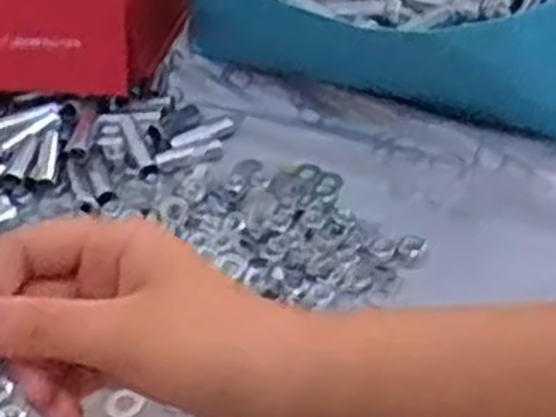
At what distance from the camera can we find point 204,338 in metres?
0.32

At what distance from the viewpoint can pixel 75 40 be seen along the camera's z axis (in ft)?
1.93

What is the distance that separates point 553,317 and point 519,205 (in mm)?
150

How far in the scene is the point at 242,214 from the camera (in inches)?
20.27

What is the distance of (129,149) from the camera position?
0.57 meters

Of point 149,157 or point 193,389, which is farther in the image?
point 149,157

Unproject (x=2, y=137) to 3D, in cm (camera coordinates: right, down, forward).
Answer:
(-16.4, -4.2, 58.2)

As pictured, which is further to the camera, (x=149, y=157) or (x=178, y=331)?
(x=149, y=157)

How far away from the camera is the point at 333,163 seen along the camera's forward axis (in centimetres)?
55.1

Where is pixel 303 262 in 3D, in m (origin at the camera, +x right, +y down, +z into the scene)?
(0.012, 0.026, 0.484)

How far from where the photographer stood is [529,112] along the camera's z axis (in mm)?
536

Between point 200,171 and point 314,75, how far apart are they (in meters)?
0.10

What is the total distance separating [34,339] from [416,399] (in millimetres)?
129

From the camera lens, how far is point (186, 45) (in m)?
0.65

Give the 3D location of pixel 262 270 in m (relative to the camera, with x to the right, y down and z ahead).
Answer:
(-0.008, 0.030, 0.478)

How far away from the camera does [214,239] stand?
0.50 m

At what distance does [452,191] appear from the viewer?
0.51 m

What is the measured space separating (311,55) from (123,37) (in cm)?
11.2

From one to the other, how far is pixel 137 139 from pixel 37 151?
0.06 m

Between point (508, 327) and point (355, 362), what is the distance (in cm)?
5.9
